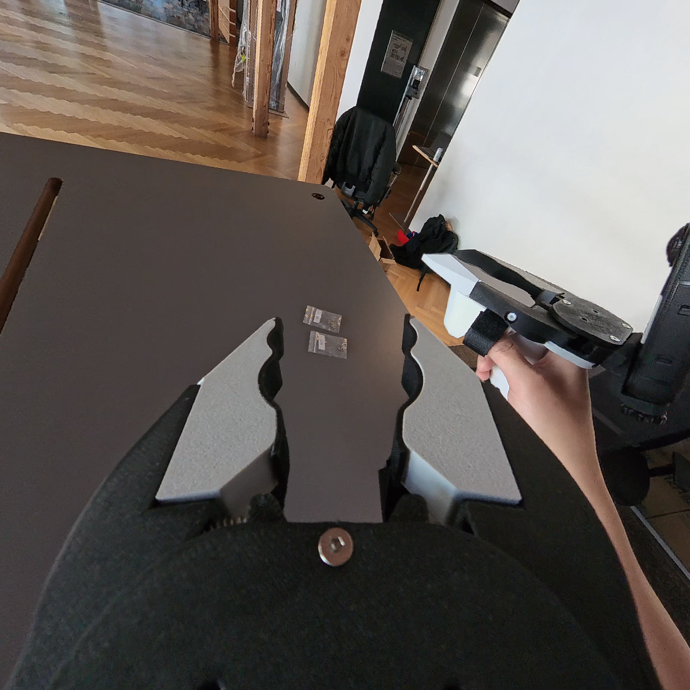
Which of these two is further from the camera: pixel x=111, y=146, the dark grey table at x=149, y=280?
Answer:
pixel x=111, y=146
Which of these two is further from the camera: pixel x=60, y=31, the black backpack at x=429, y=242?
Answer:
pixel x=60, y=31
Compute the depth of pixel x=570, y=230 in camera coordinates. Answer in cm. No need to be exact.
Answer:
Looks like 200cm.
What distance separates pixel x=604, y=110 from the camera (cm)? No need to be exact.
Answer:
179cm.
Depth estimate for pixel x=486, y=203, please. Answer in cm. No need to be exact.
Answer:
It's roughly 258cm from the lens.
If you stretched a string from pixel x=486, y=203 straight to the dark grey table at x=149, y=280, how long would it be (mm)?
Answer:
Roughly 2895mm in a straight line.
